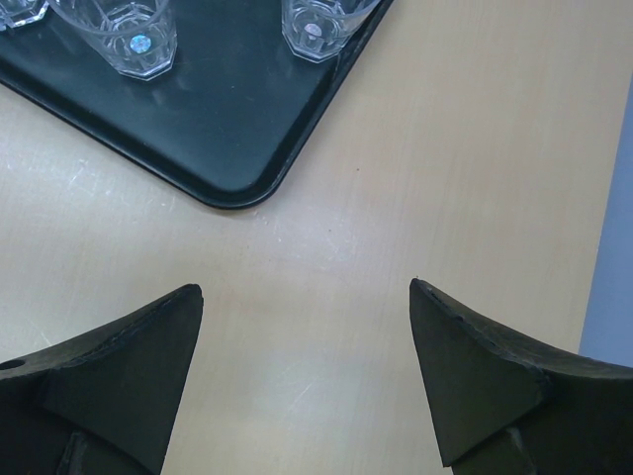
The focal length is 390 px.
Compared with the jaws, the short tumbler at (131, 32) is further to the left in the image.
Sliding the black tray at (221, 126) over to the short tumbler at (131, 32) would move it in the image in this vertical direction: up.
To be in the horizontal centre of the wrist-camera image, the black tray at (221, 126) would need to be nudged to the right.
